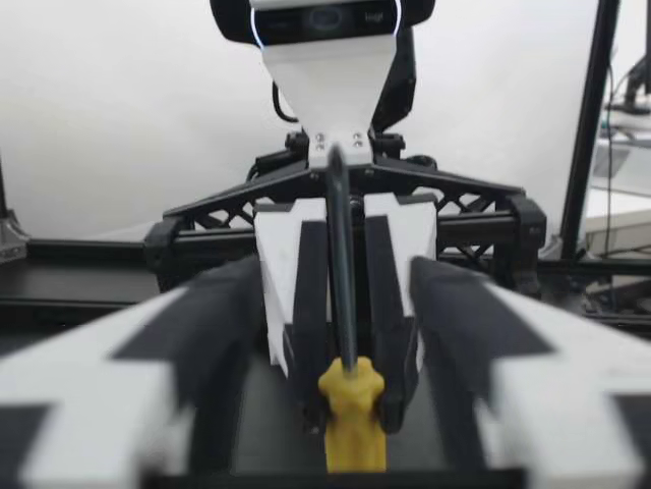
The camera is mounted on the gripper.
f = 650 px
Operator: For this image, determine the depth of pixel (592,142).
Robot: I'd estimate 0.793 metres.
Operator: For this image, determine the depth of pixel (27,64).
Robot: I'd estimate 0.784 metres.
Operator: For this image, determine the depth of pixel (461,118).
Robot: I'd estimate 0.839 metres.
